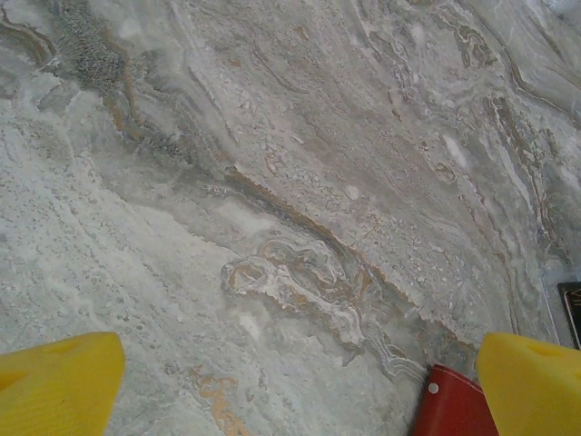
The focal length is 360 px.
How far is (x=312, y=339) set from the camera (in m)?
0.22

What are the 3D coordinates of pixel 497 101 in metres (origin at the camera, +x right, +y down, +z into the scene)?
(0.196, -0.113, 0.340)

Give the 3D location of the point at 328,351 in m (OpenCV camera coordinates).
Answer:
(0.021, 0.084, 0.227)

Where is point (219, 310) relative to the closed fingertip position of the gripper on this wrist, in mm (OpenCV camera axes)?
(-45, 18, 113)

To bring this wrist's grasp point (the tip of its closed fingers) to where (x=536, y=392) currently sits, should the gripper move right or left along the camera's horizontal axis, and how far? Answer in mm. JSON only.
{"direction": "right", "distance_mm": 48}

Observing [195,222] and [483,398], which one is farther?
[483,398]

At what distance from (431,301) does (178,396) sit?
0.18 m

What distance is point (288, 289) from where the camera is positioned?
224mm

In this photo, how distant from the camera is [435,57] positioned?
0.32 meters

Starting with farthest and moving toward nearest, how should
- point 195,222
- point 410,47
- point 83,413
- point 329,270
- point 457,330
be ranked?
point 410,47, point 457,330, point 329,270, point 195,222, point 83,413

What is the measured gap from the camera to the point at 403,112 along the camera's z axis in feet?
0.95

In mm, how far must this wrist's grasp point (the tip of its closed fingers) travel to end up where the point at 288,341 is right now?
131

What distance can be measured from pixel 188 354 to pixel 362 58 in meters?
0.25

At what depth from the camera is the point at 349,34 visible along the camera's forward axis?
28.4 cm

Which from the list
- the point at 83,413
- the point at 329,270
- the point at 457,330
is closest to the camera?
the point at 83,413

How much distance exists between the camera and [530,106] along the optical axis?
358mm

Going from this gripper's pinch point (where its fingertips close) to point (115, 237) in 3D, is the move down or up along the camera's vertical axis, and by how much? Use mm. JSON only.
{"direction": "up", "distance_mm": 25}

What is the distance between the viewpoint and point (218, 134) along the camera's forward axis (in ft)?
0.74

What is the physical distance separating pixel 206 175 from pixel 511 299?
0.873 feet

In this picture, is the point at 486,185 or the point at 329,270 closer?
the point at 329,270

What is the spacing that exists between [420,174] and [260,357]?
0.18 meters

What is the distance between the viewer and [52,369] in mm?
70

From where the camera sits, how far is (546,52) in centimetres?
38.8

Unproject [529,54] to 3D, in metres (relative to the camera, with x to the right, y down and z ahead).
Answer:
(0.250, -0.174, 0.375)

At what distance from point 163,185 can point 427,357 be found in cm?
21.3

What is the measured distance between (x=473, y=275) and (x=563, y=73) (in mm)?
281

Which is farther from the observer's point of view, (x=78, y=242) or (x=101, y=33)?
(x=101, y=33)
